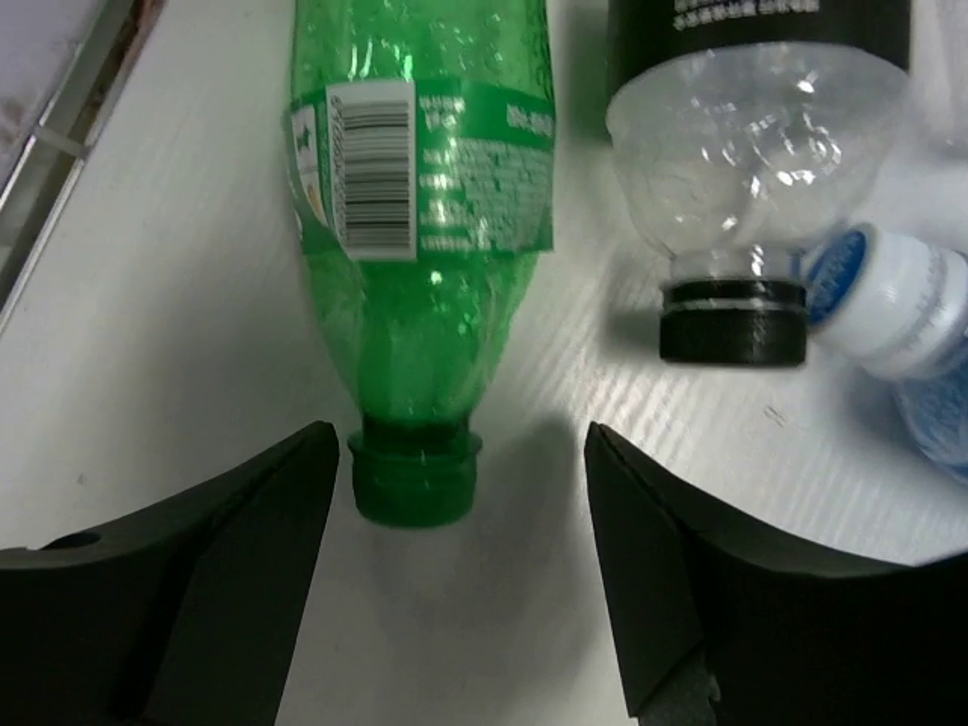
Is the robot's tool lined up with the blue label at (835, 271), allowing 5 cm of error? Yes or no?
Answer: No
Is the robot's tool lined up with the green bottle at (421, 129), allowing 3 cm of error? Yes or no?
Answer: No
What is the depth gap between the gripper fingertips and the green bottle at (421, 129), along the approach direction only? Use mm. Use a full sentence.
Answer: Measured along the approach axis, the fingertips are short of the green bottle at (421, 129) by 16 mm.
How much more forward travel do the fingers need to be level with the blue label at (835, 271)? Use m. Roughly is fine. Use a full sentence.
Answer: The fingertips would come level with the blue label at (835, 271) after a forward move of 0.02 m.
